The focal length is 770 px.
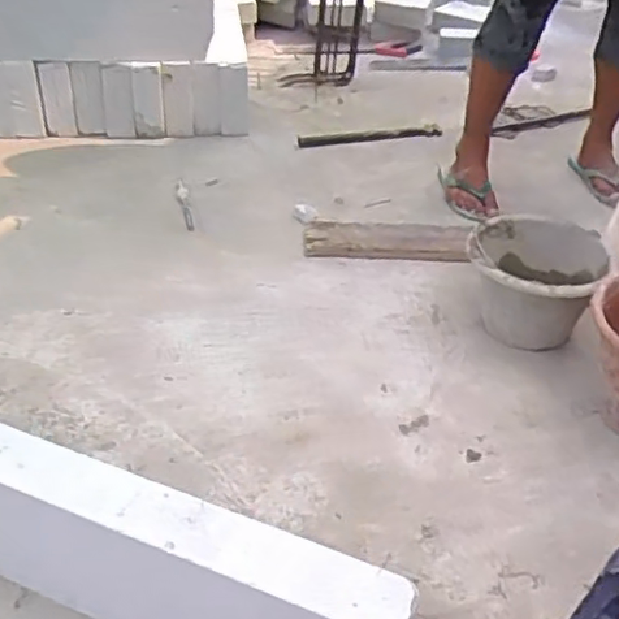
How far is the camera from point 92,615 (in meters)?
0.92

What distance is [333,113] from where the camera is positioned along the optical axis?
2.29 m

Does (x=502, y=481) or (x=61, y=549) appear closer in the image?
(x=61, y=549)

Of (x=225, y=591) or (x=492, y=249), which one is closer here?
(x=225, y=591)

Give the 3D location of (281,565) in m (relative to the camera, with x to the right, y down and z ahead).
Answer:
(-0.028, 0.253, 0.761)

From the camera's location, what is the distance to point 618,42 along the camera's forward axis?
5.628ft

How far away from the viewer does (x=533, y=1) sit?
1.56 meters

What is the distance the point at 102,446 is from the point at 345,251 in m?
0.67

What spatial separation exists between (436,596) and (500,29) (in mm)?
1159

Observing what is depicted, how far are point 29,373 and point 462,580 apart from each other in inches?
30.01

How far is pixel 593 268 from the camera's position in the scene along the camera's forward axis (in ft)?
4.52

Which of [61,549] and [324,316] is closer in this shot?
[61,549]

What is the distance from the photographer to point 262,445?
1156 millimetres

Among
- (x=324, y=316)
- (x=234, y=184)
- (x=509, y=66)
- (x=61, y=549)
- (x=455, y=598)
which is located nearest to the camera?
(x=61, y=549)

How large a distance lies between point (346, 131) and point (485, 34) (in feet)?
1.95

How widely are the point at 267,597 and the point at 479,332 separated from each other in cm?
79.4

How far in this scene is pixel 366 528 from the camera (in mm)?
1046

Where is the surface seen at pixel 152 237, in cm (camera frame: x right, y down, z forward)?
(-33.3, -15.3, 165.3)

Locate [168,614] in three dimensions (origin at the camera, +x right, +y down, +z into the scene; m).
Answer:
(-0.153, 0.331, 0.834)

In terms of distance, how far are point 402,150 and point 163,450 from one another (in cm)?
120.9

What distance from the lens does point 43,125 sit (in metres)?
2.10

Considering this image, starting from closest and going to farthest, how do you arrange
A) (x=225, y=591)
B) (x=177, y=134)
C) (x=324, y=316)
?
(x=225, y=591) → (x=324, y=316) → (x=177, y=134)

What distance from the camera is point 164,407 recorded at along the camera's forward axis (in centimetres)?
123.7
